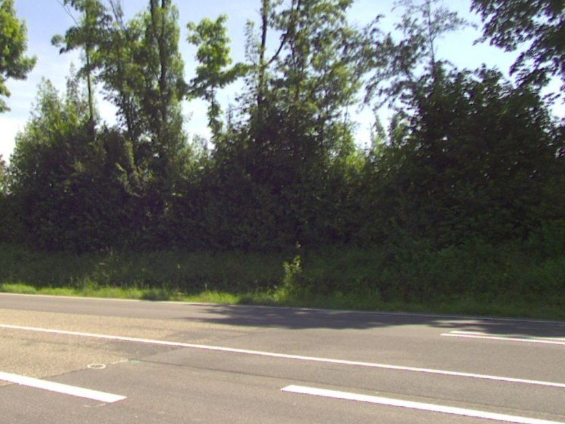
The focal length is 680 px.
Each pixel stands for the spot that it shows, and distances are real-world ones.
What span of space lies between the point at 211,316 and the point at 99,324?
2582mm

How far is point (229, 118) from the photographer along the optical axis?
2408cm

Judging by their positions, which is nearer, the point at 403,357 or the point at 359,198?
the point at 403,357

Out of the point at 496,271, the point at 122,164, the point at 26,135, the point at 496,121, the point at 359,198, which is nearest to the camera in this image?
the point at 496,271

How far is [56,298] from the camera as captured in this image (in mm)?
20188

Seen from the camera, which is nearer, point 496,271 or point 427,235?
point 496,271

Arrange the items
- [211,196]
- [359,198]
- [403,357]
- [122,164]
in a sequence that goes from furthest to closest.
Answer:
[122,164]
[211,196]
[359,198]
[403,357]

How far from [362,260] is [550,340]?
944 centimetres

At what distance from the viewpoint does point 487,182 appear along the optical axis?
788 inches

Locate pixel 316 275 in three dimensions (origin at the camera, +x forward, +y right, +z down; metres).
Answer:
(20.12, 0.91, 1.78)

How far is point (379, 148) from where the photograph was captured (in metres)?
23.1

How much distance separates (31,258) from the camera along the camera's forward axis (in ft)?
85.7

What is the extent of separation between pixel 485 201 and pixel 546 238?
1.62 m

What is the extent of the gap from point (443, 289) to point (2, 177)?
25.3m

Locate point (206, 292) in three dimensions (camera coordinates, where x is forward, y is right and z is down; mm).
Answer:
(21206, -2368, 2430)

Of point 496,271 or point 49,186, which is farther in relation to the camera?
point 49,186

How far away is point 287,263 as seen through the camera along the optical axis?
2126 centimetres

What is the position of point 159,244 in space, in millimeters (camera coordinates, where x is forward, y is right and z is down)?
(24181, -4392, 1131)

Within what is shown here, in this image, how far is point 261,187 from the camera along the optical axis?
22340 mm

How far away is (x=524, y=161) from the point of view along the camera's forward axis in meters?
19.5

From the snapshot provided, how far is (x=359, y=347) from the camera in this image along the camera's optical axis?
31.3 feet

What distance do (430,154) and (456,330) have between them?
9546mm

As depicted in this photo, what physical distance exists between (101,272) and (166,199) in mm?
3481
